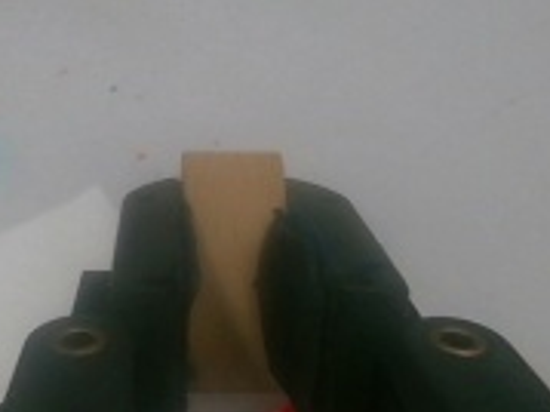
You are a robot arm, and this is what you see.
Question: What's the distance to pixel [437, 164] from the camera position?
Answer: 28.7 centimetres

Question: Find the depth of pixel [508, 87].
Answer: 32.6 centimetres

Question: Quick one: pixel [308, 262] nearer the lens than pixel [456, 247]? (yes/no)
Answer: Yes

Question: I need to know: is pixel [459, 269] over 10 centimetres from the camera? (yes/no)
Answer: Yes

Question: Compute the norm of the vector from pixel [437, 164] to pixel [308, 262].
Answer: 21.0 centimetres

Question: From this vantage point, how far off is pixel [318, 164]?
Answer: 27.6 centimetres

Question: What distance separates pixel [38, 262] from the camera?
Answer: 22.4 centimetres

